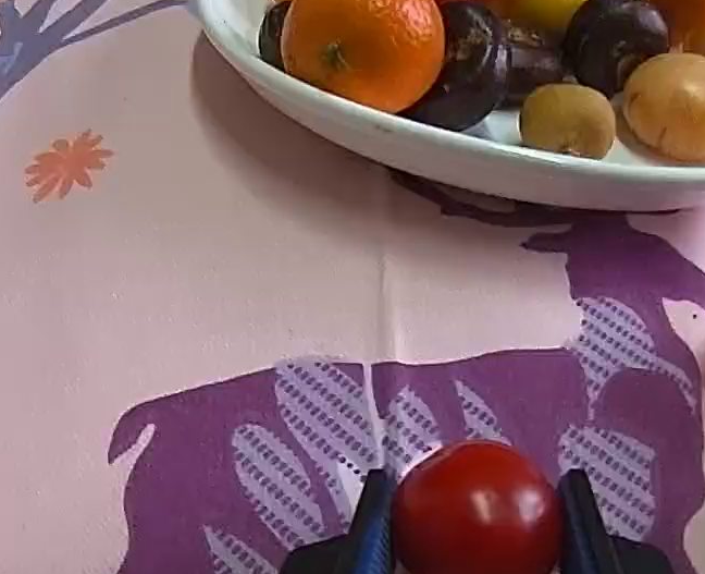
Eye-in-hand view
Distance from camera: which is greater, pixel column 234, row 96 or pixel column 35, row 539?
pixel column 234, row 96

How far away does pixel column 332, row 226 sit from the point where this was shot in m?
0.188

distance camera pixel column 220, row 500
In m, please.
0.134

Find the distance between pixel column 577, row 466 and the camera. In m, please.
0.138

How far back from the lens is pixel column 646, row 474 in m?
0.136

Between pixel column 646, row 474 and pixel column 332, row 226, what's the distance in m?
0.106

